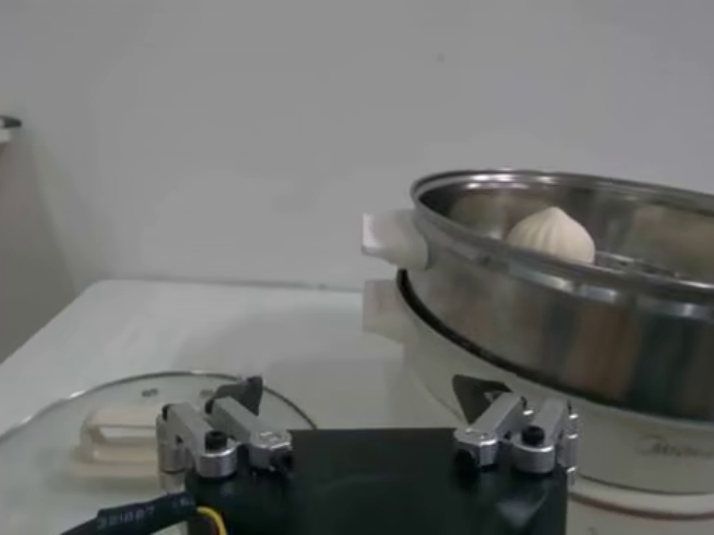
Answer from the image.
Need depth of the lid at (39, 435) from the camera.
38.9 centimetres or so.
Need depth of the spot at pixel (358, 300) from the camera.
68.5 centimetres or so.
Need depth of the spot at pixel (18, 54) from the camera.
58.1 centimetres or so.
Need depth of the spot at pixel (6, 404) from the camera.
42.1 centimetres or so.
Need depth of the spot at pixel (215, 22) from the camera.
57.4 centimetres or so.
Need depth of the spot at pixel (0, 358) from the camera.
74.0 centimetres or so.
